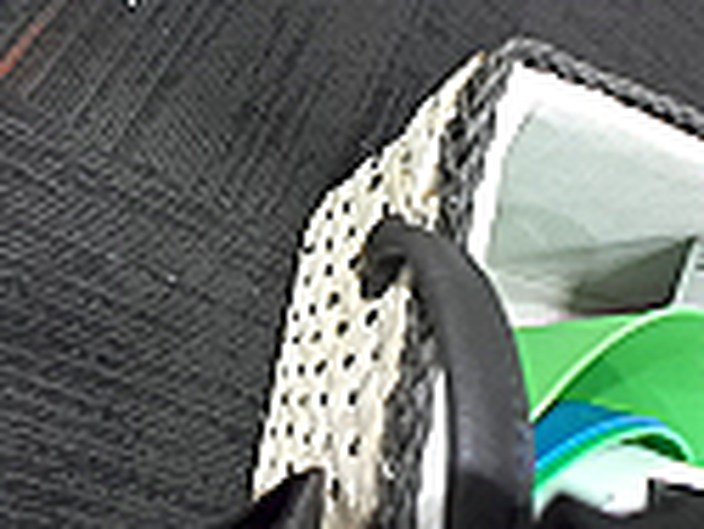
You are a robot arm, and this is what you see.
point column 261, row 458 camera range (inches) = 10.4
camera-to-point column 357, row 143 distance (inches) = 13.4
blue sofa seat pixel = No blue sofa seat in view
